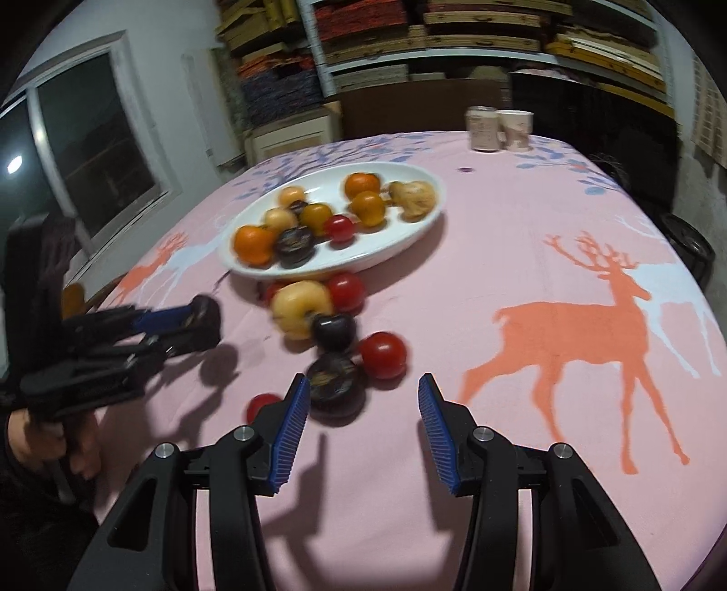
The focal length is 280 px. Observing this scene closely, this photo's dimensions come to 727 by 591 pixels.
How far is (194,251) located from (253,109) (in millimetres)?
1631

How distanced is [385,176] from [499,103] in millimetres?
1132

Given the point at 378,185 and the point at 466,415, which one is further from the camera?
the point at 378,185

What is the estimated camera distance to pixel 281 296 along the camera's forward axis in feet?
0.612

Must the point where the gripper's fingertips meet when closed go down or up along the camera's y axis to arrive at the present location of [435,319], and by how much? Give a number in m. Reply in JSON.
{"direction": "up", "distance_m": 0.030}

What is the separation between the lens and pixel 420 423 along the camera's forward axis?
144mm

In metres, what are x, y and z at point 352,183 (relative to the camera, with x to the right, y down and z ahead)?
(-0.015, -0.142, 0.293)

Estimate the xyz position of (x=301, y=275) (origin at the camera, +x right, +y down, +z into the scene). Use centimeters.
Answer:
(-4.8, -2.6, 20.7)

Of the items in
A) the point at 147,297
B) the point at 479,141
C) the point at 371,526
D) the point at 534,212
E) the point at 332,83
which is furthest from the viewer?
the point at 332,83

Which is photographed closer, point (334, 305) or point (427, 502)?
point (427, 502)

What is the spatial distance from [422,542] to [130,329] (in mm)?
234

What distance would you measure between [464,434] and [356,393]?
0.078 m

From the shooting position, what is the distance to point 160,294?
303mm

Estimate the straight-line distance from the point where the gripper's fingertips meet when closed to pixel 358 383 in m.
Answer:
0.020

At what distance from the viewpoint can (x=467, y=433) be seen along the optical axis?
0.248 ft

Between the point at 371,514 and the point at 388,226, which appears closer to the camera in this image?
the point at 371,514

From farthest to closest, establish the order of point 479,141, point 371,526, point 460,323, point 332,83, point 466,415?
point 332,83
point 479,141
point 460,323
point 371,526
point 466,415

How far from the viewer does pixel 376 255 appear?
0.206 m

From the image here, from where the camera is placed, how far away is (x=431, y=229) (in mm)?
274

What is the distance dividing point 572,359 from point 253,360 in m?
0.227

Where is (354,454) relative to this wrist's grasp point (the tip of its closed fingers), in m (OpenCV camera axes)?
(-0.007, 0.042, 0.009)

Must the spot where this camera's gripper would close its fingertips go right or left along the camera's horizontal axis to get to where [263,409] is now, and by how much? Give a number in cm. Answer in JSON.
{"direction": "left", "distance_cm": 3.6}

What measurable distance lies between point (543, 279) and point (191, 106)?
1795 millimetres

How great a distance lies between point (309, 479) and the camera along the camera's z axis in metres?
0.131

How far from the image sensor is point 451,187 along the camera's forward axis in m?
0.343

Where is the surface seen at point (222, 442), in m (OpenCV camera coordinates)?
(-0.042, 0.039, 0.067)

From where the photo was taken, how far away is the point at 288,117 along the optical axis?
1.286 metres
